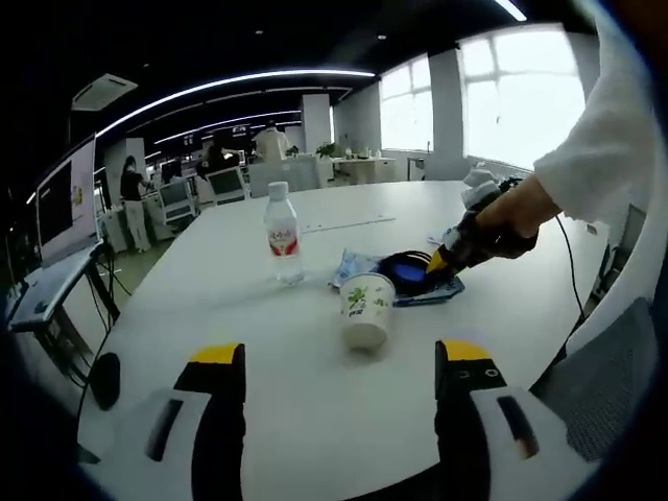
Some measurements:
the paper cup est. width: 57 millimeters
